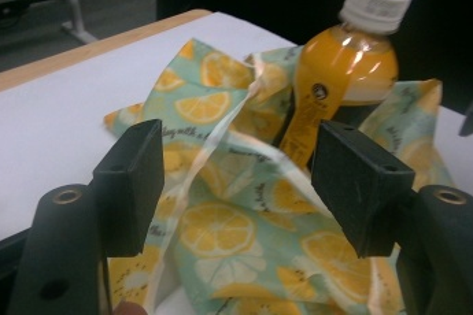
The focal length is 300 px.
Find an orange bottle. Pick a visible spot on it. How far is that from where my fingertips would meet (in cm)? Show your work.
Where the fingertips would meet: at (232, 138), depth ≈ 10.8 cm
Orange bottle: at (347, 69), depth ≈ 16.7 cm
Forward = object depth − fingertip depth = 16.7 − 10.8 = 5.9 cm
Right of the fingertips ≈ 6.7 cm
Down from the fingertips ≈ -4.1 cm
Distance = √(forward² + right² + down²) = √(5.9² + 6.7² + (-4.1)²) = 9.8 cm
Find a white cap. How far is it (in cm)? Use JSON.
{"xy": [376, 6], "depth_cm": 15.0}
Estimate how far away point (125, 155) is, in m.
0.082
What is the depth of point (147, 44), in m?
0.418
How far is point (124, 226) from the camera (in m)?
0.079
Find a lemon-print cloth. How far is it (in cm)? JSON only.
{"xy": [244, 223], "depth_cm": 19.4}
